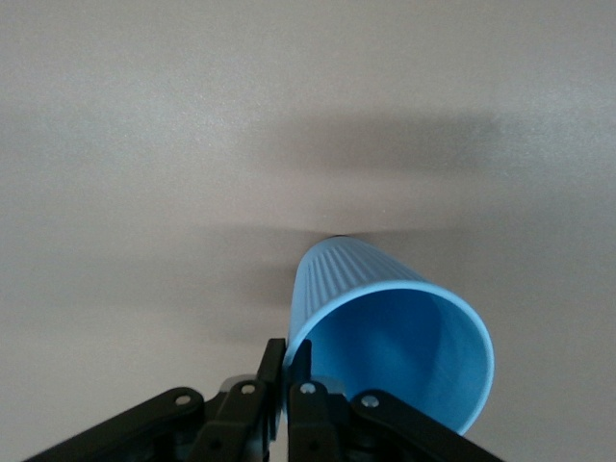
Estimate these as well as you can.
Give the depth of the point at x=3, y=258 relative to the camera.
roughly 9.5 in

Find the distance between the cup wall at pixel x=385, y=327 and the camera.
roughly 8.6 in

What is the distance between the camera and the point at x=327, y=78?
roughly 8.4 in

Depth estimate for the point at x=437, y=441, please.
roughly 3.7 in

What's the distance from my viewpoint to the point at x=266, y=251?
roughly 9.5 in

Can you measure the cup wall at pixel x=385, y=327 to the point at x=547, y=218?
roughly 4.9 in

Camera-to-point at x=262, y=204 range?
roughly 9.1 in

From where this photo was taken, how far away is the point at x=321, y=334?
roughly 8.8 in

